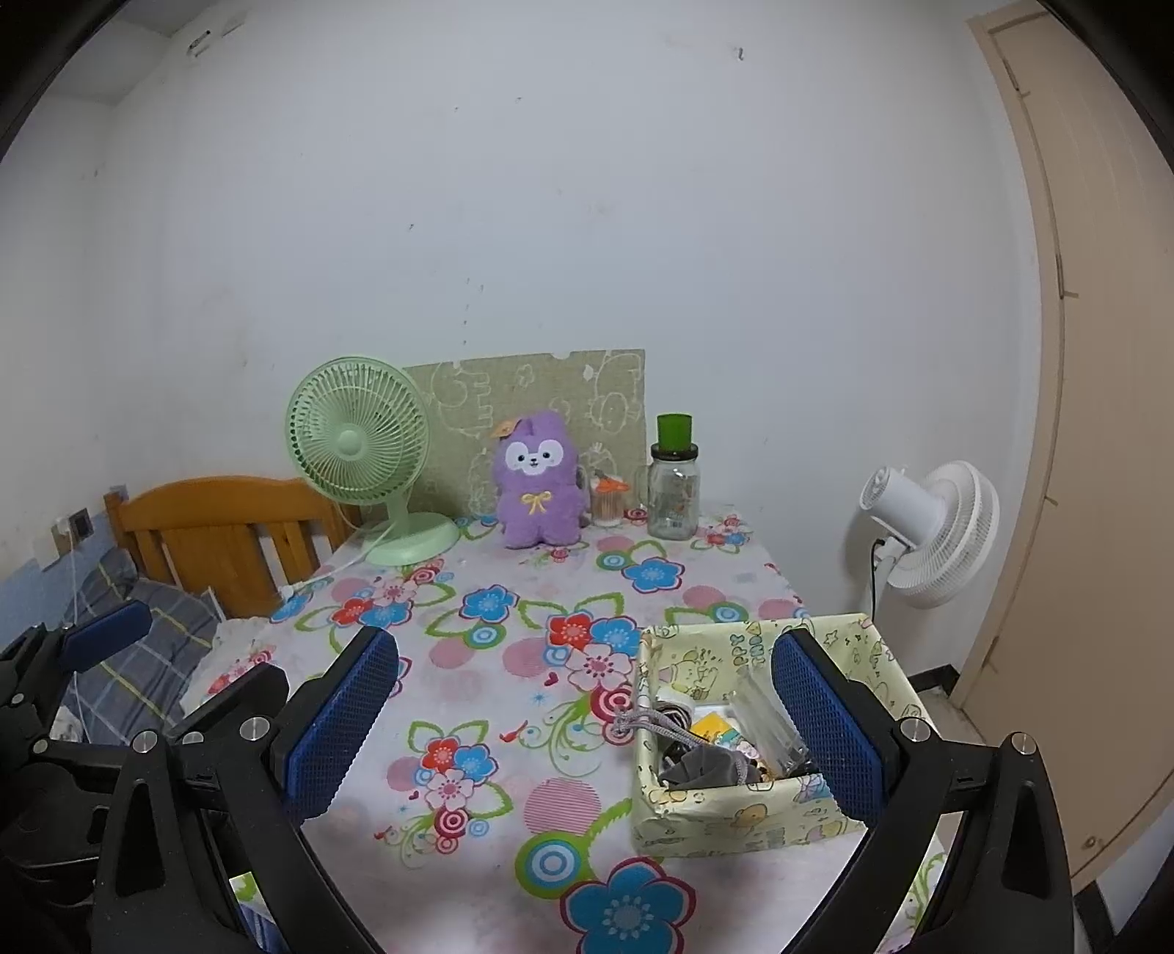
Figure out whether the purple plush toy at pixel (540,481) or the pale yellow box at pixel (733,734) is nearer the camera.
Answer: the pale yellow box
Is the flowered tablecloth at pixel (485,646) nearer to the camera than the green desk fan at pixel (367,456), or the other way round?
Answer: the flowered tablecloth
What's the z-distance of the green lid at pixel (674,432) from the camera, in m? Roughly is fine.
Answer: about 0.64 metres
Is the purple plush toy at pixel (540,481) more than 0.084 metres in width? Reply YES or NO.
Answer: YES
